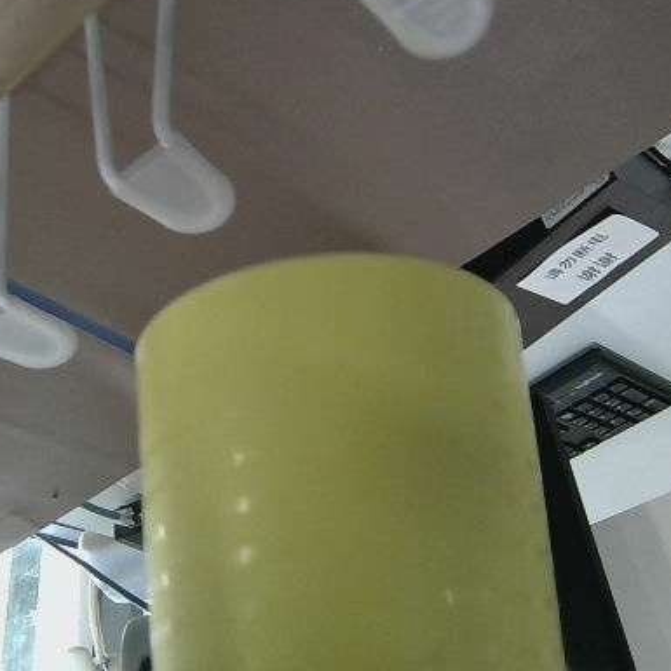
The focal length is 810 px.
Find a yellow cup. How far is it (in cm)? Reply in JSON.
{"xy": [342, 480], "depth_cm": 10.9}
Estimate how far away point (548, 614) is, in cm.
12.1
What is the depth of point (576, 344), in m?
0.712
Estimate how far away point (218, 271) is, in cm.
43.2
